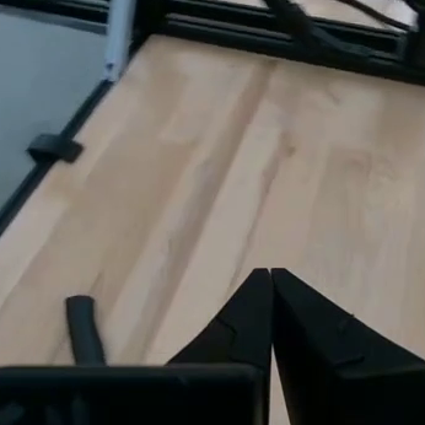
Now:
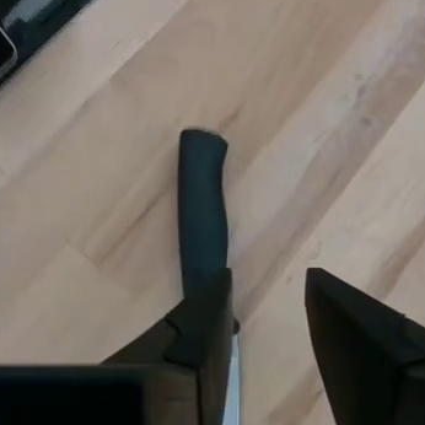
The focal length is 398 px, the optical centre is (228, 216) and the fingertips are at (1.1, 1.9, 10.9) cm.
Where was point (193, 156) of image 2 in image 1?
[73, 314]
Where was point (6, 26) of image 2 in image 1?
out of view
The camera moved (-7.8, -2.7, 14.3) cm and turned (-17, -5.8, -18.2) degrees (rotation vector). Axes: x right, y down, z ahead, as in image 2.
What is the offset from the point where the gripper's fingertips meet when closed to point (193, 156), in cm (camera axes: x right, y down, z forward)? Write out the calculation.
Match in image 1: (73, 314)
Lens distortion: small
Without the rotation = (73, 314) rotated by (17, 5.8, 18.2) degrees = (115, 150)
Disparity in x = 115 - 193 = -78 px
Pixels from centre = 115 - 228 = -113 px
Depth = (focal length * move right - pixels from centre * move ahead) / disparity = (398 * (-7.8) - (-113) * 14.3) / (-78) = (-3104.4 - (-1615.9)) / (-78) = -1488.5 / (-78) = 19.1 cm
Right of the camera = (x - centre x) * depth / focal length = (193 - 228) * 19.1 / 398 = -1.7 cm
Down from the camera = (y - centre y) * depth / focal length = (156 - 216) * 19.1 / 398 = -2.9 cm
Offset = (right, down, depth) - fingertips = (-1.7, -2.9, 19.1) - (1.1, 1.9, 10.9) = (-2.8, -4.8, 8.2) cm
If I closed now, would that point be between the fingertips? no
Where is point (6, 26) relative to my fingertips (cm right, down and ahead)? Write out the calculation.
Match in image 1: out of view, so can't triangulate
Estimated depth ~ 20.7 cm
Right of the camera ~ -11.7 cm
Down from the camera ~ -10.0 cm
Offset = (right, down, depth) - fingertips = (-11.7, -10.0, 20.7) - (1.1, 1.9, 10.9) = (-12.8, -11.9, 9.8) cm
If I closed now, would that point be between the fingertips? no
